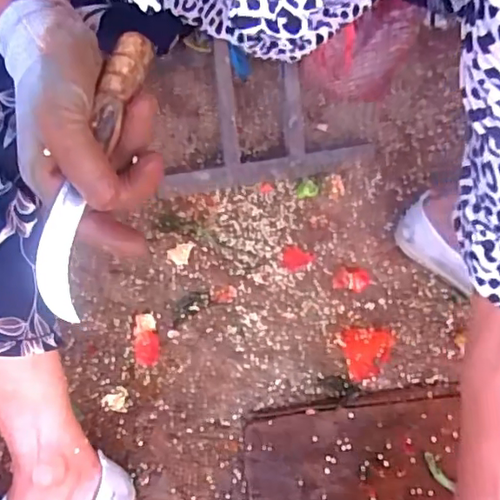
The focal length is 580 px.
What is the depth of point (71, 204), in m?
0.334
